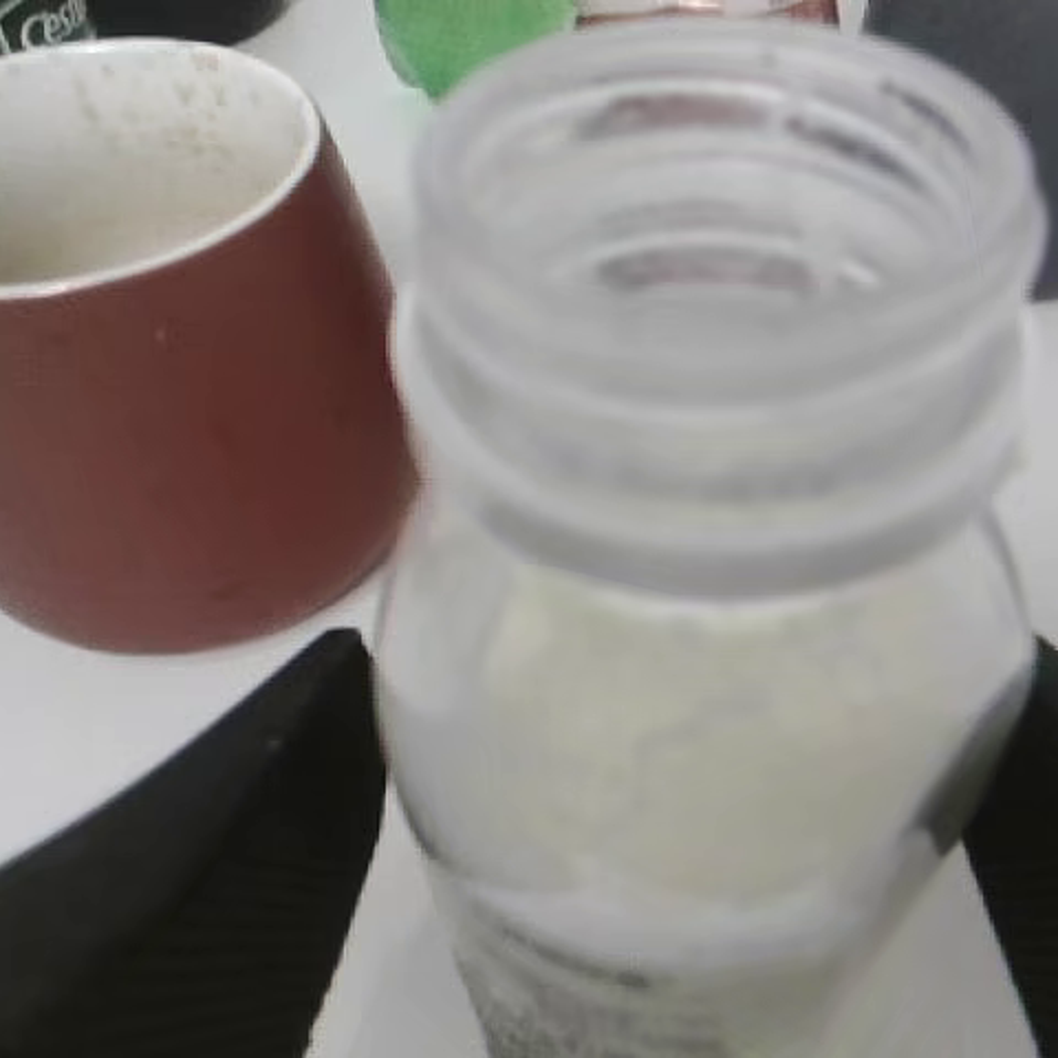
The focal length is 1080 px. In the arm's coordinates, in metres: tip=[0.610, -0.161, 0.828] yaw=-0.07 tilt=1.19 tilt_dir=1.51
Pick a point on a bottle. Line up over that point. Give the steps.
Bottle: at (437, 42)
Spot straight below the gripper: (668, 942)
Offset right in the image ≈ -0.067 m
Offset up in the image ≈ 0.261 m
Image right, in the arm's axes = (cos(yaw), sin(yaw)) = (cos(-0.07), sin(-0.07)) = (0.998, -0.070)
Image up, in the arm's axes = (-sin(yaw), cos(yaw)) = (0.070, 0.998)
Move = offset right × image right + offset up × image up = -0.067 × (0.998, -0.070) + 0.261 × (0.070, 0.998) = (-0.049, 0.265) m
Goal = tip + move = (0.610, -0.161) + (-0.049, 0.265) = (0.561, 0.104) m
Length of the move = √((-0.049)² + 0.265²) = 0.269 m
Already lined up (within 0.02 m)? 0.269 ≥ 0.02, so no
